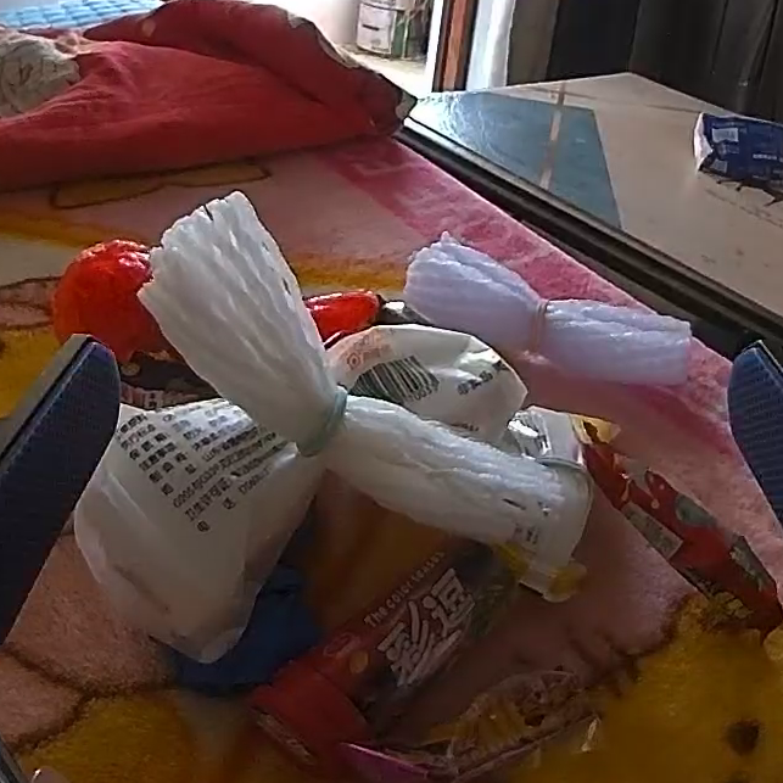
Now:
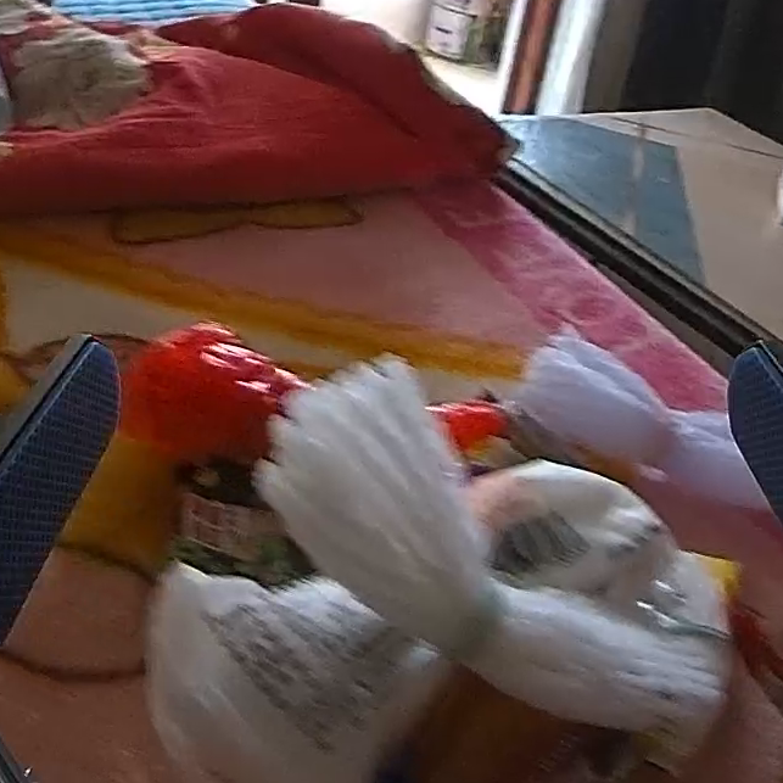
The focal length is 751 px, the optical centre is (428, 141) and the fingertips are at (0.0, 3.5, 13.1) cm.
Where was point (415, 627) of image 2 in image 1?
[275, 422]
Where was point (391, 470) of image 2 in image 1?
[236, 276]
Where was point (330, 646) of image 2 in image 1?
[206, 441]
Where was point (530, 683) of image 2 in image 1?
[379, 479]
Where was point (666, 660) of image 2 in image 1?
[507, 465]
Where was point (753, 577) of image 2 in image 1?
[628, 436]
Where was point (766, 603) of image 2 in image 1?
[636, 450]
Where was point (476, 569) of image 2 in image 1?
[321, 370]
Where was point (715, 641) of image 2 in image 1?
[576, 473]
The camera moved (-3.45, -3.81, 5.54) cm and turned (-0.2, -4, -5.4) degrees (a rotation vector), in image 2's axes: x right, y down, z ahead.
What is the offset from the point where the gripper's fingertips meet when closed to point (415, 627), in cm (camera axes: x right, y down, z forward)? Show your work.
In image 1: (275, 422)
Lens distortion: too large to triangulate
Depth by eye ~ 14.8 cm
Right of the camera ~ -0.3 cm
Down from the camera ~ 11.3 cm
From the fingertips = (right, down, depth) - fingertips = (-0.3, 11.3, 14.8) - (0.0, 3.5, 13.1) = (-0.3, 7.8, 1.7) cm
Between the fingers? no
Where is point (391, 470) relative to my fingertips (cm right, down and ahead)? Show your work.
In image 1: (236, 276)
Lens distortion: too large to triangulate
Depth by eye ~ 15.0 cm
Right of the camera ~ -0.8 cm
Down from the camera ~ 7.1 cm
From the fingertips = (right, down, depth) - fingertips = (-0.8, 7.1, 15.0) - (0.0, 3.5, 13.1) = (-0.8, 3.6, 1.9) cm
Between the fingers? no
